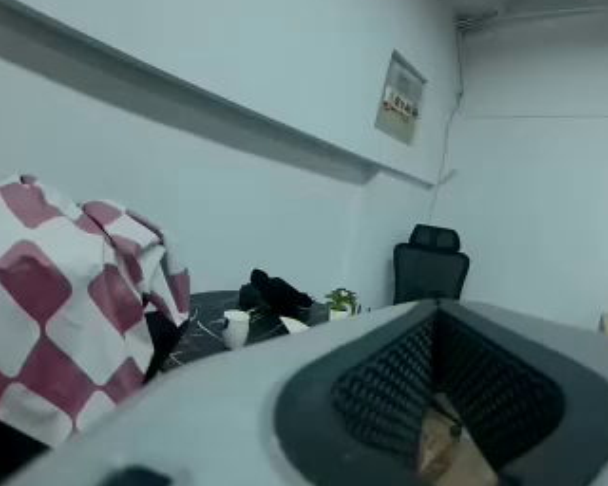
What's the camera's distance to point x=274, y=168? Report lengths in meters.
Approximately 1.423 meters.

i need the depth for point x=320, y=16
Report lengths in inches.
Approximately 44.4 inches.

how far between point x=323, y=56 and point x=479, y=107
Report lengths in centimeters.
Approximately 142.8 centimeters.

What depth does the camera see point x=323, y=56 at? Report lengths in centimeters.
Approximately 121.3 centimeters.

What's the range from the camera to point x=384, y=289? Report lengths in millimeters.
Approximately 2018 millimeters.

